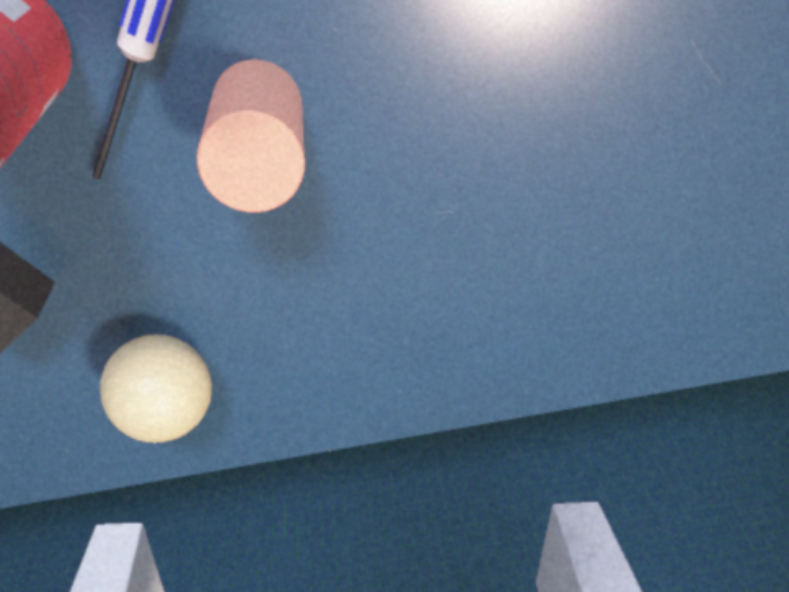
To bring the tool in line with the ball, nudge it left.
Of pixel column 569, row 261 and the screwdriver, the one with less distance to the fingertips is the screwdriver.
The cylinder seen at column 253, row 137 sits 18.5 centimeters from the gripper's fingertips.
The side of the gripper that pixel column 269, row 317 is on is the left.
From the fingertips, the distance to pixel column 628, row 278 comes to 31.8 centimeters.
